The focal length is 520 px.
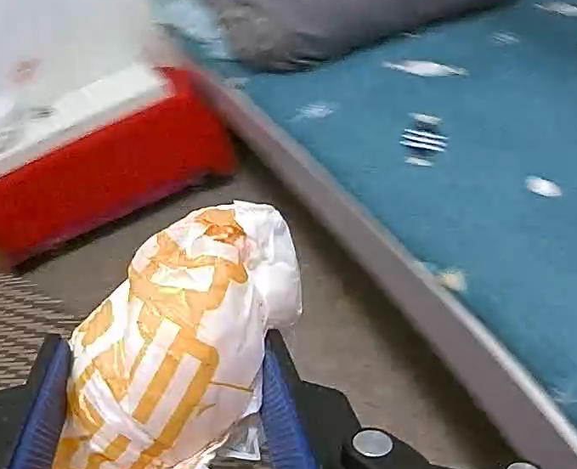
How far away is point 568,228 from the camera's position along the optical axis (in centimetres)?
68.5

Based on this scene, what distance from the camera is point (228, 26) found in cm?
121.3

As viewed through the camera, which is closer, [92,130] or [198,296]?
[198,296]

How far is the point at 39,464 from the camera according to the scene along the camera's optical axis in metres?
0.08

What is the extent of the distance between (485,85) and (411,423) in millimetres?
692

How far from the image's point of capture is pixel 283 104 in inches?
44.55

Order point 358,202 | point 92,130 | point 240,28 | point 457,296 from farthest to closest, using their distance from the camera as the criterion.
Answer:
point 92,130, point 240,28, point 358,202, point 457,296

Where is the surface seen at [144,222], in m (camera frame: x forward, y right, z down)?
(1.620, -0.455, -0.039)

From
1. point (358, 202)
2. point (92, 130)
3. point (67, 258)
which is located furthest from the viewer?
point (67, 258)

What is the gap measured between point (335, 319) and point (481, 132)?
54.5 centimetres

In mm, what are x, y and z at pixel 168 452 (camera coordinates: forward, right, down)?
(105, -24, 48)

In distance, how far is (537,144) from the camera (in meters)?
0.84

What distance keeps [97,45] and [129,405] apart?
1.73 meters

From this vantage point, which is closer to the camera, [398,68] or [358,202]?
[358,202]

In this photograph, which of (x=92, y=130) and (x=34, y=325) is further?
(x=92, y=130)

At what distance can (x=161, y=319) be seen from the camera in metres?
0.10

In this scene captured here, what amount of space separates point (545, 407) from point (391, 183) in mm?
442

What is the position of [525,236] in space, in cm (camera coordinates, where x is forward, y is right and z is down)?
(69.5, 34.3, 0.6)

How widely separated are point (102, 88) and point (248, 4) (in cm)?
64.1

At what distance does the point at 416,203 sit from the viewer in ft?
2.63

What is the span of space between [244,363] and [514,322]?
1.899 feet

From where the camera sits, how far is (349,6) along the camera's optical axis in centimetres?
116.8

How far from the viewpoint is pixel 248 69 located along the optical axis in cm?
129.9
